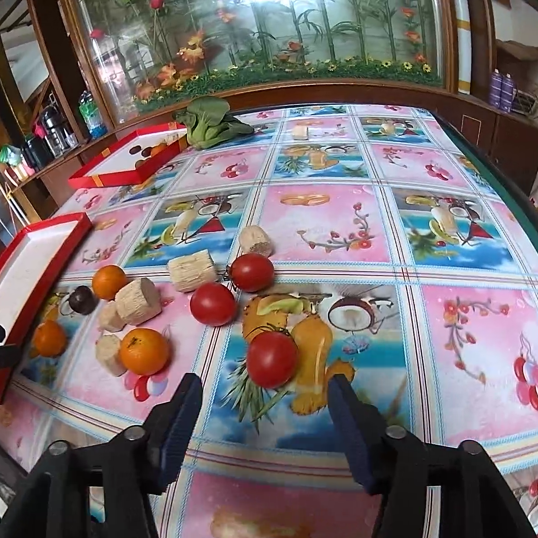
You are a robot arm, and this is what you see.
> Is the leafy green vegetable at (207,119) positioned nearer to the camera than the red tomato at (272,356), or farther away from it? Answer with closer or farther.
Farther
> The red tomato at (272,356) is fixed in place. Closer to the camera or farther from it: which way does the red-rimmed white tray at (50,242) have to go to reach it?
Closer
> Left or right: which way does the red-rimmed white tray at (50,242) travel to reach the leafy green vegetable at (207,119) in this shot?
Right
